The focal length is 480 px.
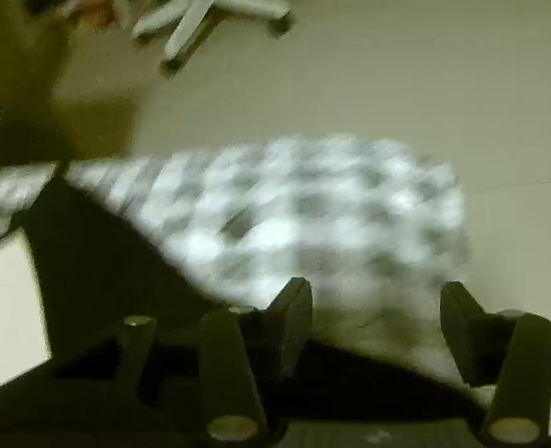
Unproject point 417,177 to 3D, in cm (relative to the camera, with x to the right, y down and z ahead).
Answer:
(8.0, -2.6, 26.3)

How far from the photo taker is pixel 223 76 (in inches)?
47.21

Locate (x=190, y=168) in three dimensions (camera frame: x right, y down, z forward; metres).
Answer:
(-0.052, -0.033, 0.291)

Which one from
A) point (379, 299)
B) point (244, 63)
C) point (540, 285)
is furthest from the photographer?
point (244, 63)

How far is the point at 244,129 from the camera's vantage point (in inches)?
40.14

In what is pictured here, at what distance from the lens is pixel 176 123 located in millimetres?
1103

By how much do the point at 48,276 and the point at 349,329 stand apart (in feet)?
0.500

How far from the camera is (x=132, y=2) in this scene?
1.687 metres

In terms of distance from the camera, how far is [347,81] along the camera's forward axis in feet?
3.427

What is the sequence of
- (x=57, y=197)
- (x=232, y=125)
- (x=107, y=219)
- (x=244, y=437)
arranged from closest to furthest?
(x=244, y=437) < (x=107, y=219) < (x=57, y=197) < (x=232, y=125)

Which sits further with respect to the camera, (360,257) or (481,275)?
(481,275)

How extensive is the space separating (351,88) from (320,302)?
89.5 cm

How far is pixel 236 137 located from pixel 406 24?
0.572 meters

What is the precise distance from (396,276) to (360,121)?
76.8 centimetres

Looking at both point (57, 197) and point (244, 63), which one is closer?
point (57, 197)

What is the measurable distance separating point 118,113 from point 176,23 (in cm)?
44.8

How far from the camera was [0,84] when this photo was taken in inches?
24.40

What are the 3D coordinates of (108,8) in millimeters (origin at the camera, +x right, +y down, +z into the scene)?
(-688, -807, 1675)

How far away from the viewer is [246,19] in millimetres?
1404

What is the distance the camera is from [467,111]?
0.876 m

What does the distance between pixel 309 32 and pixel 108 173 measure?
1078 millimetres

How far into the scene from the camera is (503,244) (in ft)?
2.171

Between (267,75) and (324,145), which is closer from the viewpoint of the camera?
(324,145)
